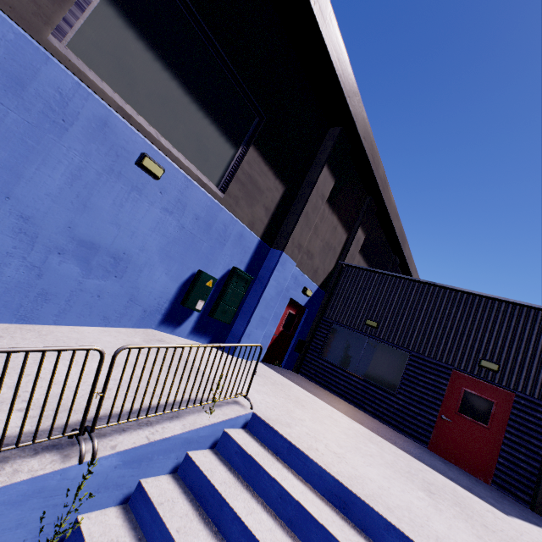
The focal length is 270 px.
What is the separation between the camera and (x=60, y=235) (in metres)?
4.75

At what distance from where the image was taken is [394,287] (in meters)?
10.4

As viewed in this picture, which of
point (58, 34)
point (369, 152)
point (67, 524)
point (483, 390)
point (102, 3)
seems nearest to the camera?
point (67, 524)

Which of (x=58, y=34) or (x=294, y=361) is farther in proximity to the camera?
(x=294, y=361)

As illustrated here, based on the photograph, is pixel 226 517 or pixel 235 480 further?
pixel 235 480

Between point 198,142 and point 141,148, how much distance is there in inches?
56.4

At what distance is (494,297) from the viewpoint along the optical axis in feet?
27.5

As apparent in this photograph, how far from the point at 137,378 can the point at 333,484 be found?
118 inches

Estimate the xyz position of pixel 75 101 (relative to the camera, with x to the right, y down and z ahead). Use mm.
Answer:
(-3244, -2822, 4504)

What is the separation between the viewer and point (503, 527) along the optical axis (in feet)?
14.3

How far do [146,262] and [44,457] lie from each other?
13.5 feet

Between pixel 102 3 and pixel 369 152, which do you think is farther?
pixel 369 152

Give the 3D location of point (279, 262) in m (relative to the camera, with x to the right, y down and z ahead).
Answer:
(0.25, -0.25, 8.56)

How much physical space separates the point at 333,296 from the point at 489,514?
7.70 m

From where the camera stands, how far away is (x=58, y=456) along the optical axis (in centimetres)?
238

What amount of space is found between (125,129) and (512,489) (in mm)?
12136

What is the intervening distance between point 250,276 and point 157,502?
5.83 metres

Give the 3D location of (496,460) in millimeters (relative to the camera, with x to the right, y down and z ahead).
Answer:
(6018, 5047, 7227)

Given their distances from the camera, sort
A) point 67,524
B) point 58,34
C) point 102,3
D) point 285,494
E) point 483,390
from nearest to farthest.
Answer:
point 67,524, point 285,494, point 58,34, point 102,3, point 483,390

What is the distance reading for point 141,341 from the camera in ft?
18.0

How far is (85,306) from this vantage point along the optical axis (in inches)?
208

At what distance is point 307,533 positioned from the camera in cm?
274

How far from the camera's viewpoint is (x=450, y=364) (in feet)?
27.9
